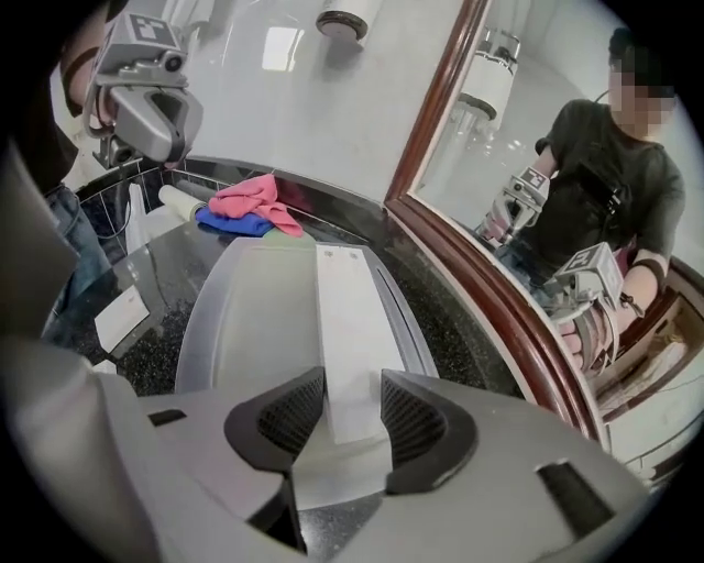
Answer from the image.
which is deeper the spot at (235, 349) or the spot at (455, 377)
=> The spot at (455, 377) is deeper.
The spot at (240, 363) from the tray located at (237, 319), distance, in mm?
=> It comes to 36mm.
How far from the camera would you say the tray located at (237, 319) is, in mm?
=> It's about 119mm away.
What's the distance between the spot at (494, 308) and the spot at (331, 359), in mm?
=> About 127mm.
Which one is more in the foreground, the spot at (428, 310) or the spot at (240, 363)?
=> It's the spot at (240, 363).
Tell which is farther away: the spot at (494, 308) or the spot at (252, 317).
=> The spot at (252, 317) is the farther one.
From this vantage point, how far off is the spot at (331, 359), in mm?
=> 111mm.
I need the actual distance from the spot at (235, 349) to the spot at (428, 310), not the on-screen one. (Unit: mm)
=> They're about 187mm apart.
